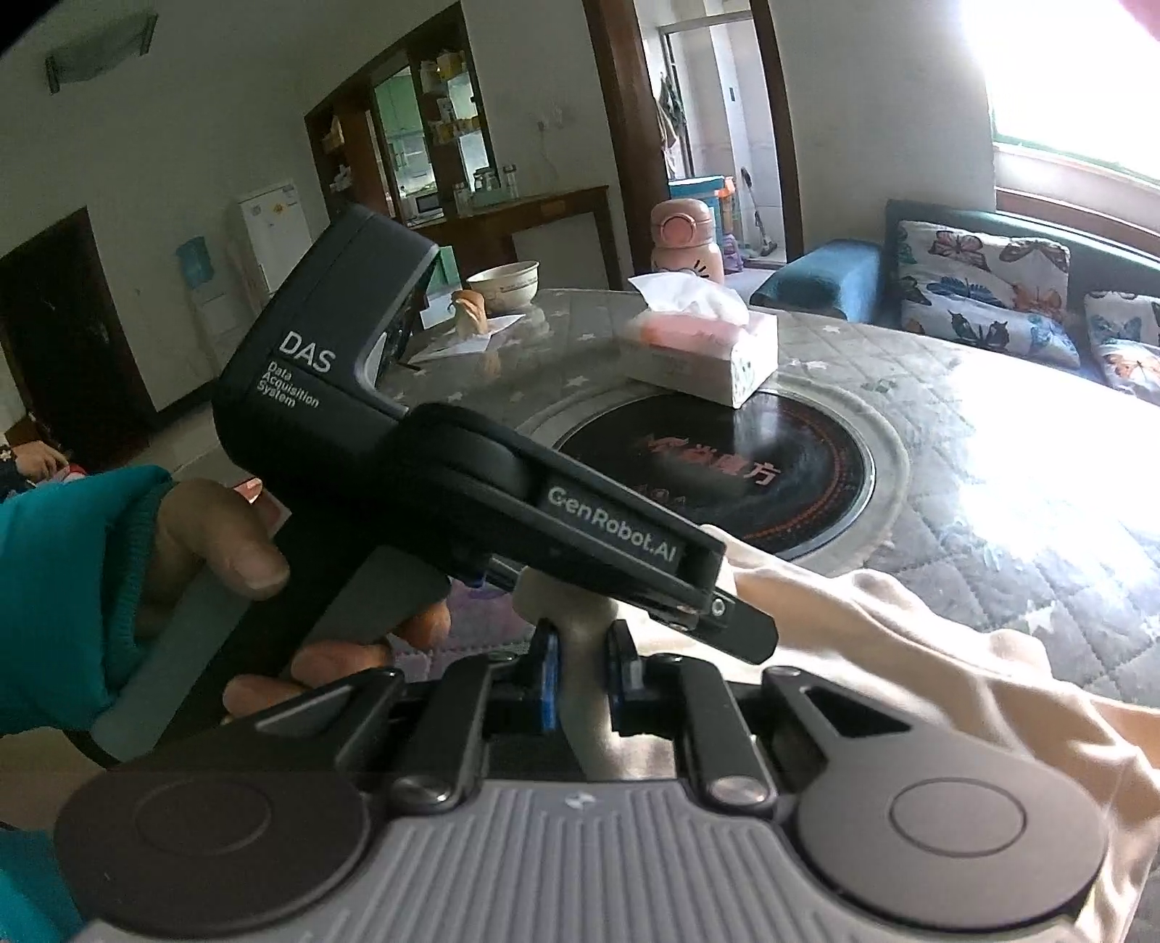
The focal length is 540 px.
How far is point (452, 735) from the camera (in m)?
0.07
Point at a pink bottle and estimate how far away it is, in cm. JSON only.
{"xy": [682, 227], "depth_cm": 50.6}
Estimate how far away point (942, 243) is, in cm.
126.4
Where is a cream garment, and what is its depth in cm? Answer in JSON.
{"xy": [860, 629], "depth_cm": 20.2}
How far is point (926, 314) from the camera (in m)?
1.25
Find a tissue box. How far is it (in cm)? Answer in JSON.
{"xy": [718, 361], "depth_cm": 40.6}
